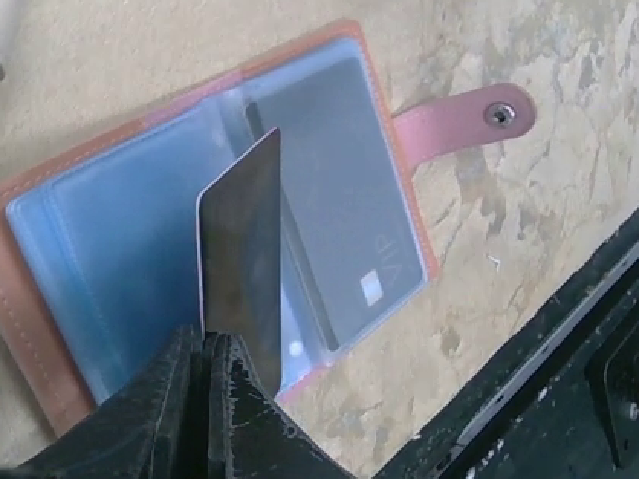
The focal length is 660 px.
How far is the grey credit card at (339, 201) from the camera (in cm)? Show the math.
Real size: about 8.7 cm
Endpoints: (301, 78), (377, 319)
Size in the image = sqrt((377 - 301)^2 + (319 - 78)^2) = 253 px
Depth = focal length * real size / size in the image = 660 * 8.7 / 253 = 22.7 cm
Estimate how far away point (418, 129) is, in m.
0.260
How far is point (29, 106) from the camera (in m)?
0.165
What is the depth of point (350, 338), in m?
0.223
